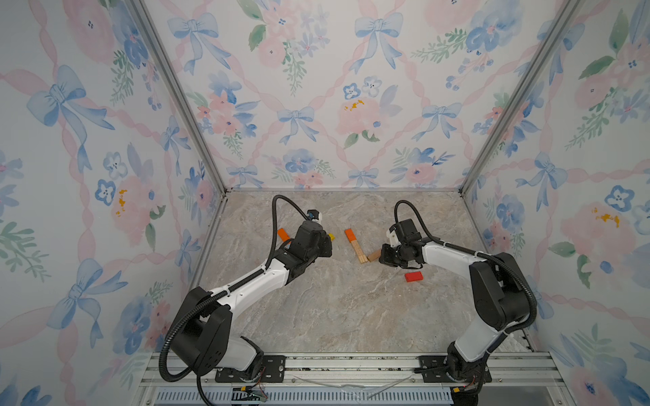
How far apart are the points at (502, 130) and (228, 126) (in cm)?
107.8
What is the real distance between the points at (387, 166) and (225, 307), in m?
0.94
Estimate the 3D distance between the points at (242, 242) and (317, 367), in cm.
55.4
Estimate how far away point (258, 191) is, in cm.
123.0
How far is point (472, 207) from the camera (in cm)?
121.8
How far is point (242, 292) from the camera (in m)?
0.49
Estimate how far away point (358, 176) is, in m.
1.22
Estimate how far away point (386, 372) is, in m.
0.76
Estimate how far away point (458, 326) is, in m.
0.85
